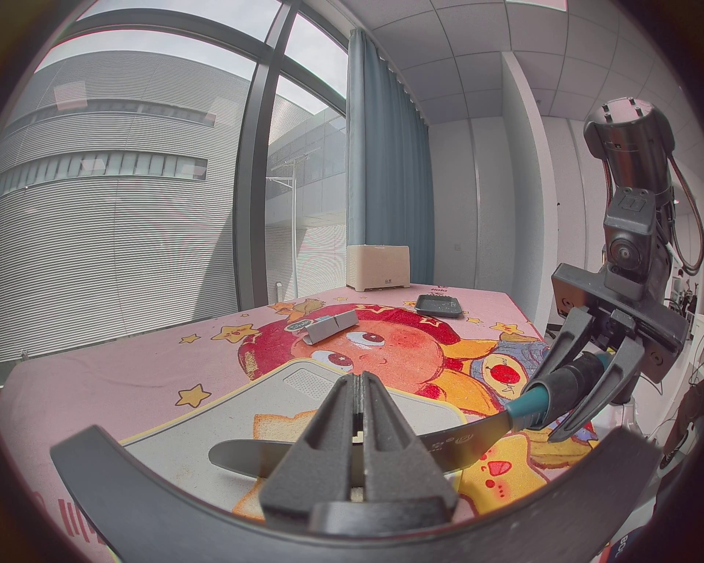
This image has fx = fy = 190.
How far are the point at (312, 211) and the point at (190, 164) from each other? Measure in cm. It comes to 68.4cm.
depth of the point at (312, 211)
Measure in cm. About 108.8cm.
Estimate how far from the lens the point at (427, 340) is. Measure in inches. The point at (427, 340) sits about 11.3in away.
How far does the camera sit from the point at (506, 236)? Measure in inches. I'd estimate 78.2in.
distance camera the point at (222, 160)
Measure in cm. Depth: 62.6cm.
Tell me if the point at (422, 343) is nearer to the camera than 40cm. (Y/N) Y
